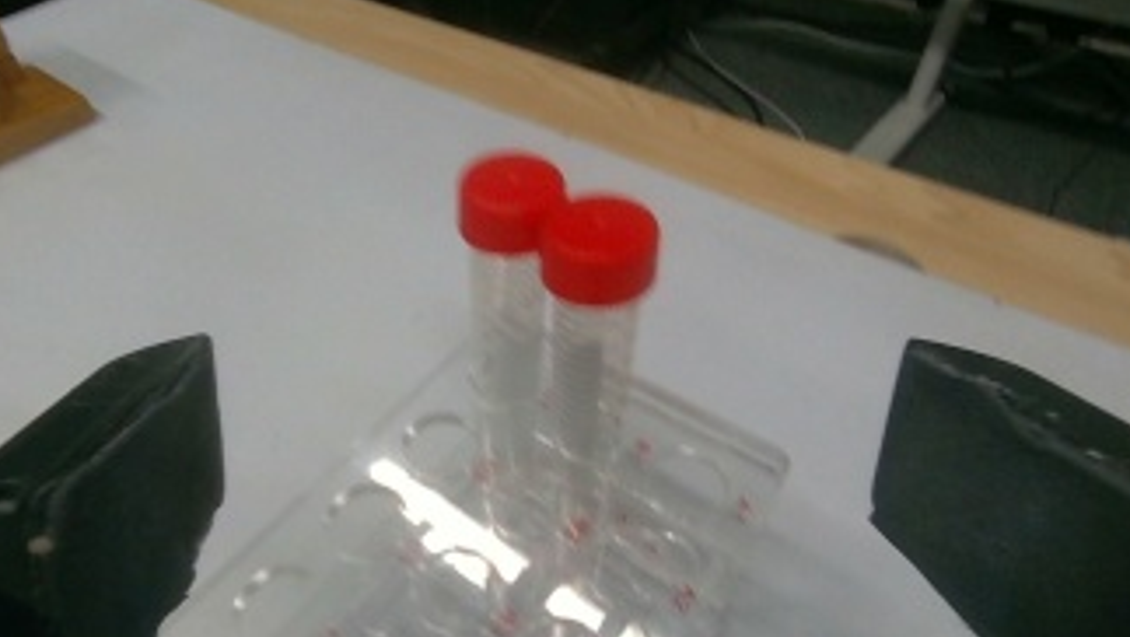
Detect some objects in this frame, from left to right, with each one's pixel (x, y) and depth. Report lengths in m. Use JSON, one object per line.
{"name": "clear vial with red cap", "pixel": [505, 204], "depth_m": 0.139}
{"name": "glass test tube", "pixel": [599, 257], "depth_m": 0.126}

